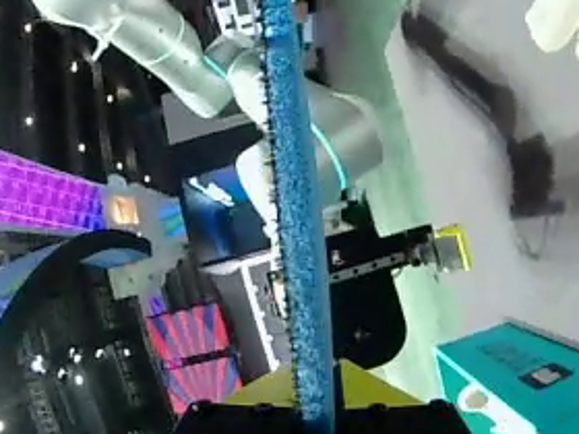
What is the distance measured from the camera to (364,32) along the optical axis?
374.5 centimetres

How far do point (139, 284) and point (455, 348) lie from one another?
291.25 inches

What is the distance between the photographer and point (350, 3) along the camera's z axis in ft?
12.843

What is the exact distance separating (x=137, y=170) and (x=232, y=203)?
6.036 feet

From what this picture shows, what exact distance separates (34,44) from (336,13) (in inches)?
192.07

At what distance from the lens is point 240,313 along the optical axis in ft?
23.967

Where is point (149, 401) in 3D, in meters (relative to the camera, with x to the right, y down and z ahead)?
(-2.518, 3.228, 6.956)

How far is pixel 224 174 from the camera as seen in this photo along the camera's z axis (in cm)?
712.5

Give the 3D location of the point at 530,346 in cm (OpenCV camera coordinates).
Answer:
(33.8, 18.9, 53.8)

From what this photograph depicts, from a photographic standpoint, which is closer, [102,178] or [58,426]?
[58,426]

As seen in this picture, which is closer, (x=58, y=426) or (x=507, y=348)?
(x=507, y=348)

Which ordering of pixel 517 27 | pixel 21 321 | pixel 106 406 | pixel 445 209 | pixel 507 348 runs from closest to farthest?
1. pixel 517 27
2. pixel 507 348
3. pixel 445 209
4. pixel 21 321
5. pixel 106 406

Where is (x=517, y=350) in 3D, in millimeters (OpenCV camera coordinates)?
(320, 194, 542)

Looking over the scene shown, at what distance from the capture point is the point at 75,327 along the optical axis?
5.902 meters

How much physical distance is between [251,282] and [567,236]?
7014 mm

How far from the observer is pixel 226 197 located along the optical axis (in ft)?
23.481

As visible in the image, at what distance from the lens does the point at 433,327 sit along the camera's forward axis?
419.9 centimetres

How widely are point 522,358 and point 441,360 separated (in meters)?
0.181

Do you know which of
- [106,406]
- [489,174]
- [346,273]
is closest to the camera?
[346,273]

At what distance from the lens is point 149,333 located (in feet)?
23.762

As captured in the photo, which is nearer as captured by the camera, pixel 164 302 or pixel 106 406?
pixel 106 406

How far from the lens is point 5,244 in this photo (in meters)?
5.111

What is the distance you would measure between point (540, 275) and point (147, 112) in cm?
757.5
